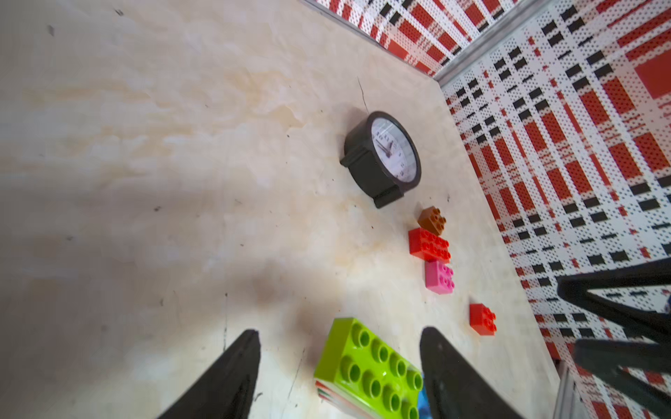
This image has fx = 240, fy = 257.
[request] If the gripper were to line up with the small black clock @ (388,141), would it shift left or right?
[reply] right
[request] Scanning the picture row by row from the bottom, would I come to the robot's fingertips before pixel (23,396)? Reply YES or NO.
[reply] NO.
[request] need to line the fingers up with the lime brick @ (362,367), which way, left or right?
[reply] right
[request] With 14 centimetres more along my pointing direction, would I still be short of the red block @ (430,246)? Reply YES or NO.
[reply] YES.
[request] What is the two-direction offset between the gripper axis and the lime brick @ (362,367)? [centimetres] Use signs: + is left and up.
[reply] (-1.2, -4.0)
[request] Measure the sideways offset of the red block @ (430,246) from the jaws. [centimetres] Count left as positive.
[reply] -11.9
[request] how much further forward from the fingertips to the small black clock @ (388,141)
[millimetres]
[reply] 255
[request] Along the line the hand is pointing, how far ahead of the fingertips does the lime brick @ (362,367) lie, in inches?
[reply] 0.5
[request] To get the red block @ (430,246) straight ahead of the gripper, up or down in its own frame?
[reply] down
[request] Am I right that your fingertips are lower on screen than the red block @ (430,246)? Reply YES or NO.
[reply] YES.
